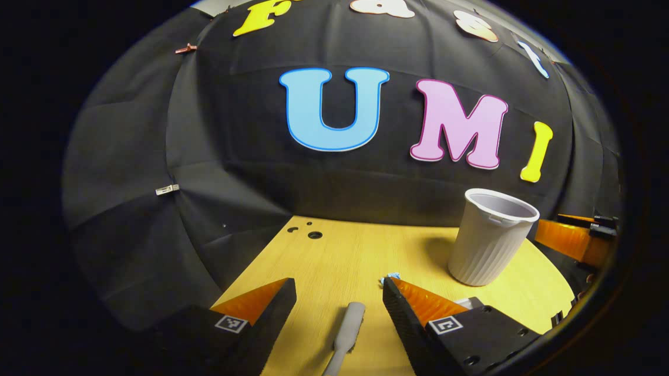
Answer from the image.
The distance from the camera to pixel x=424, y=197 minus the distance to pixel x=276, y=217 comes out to -12cm.
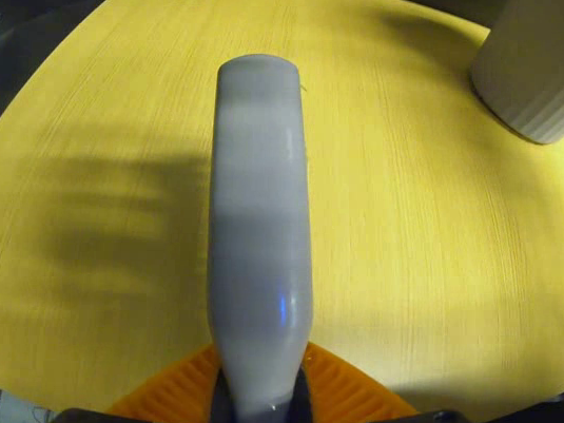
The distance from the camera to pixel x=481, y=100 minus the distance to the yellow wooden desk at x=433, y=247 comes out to 11cm.
